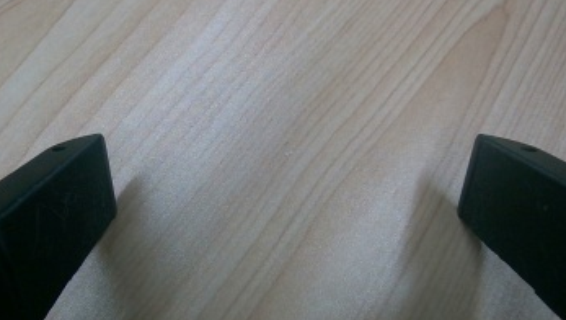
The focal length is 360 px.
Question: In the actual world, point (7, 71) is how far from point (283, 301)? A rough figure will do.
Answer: about 11 centimetres

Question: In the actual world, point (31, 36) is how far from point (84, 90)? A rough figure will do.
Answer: about 3 centimetres

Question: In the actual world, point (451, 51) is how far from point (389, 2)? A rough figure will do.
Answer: about 3 centimetres

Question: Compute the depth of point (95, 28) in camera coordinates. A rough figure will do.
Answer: about 11 centimetres

